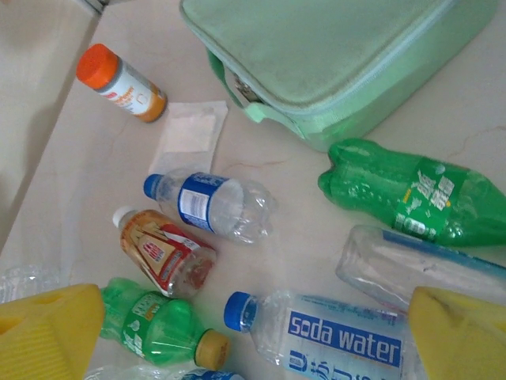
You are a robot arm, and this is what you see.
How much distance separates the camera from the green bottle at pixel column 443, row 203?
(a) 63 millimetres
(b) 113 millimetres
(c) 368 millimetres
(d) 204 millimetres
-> (d) 204 millimetres
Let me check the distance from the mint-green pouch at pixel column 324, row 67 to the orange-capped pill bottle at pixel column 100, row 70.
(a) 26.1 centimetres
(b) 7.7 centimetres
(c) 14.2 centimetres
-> (a) 26.1 centimetres
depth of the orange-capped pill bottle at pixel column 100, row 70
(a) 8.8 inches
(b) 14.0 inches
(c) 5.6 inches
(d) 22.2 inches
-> (b) 14.0 inches
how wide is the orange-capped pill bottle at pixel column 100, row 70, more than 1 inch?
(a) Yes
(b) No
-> (a) Yes
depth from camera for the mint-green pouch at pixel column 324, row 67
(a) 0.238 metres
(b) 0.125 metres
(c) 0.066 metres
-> (a) 0.238 metres
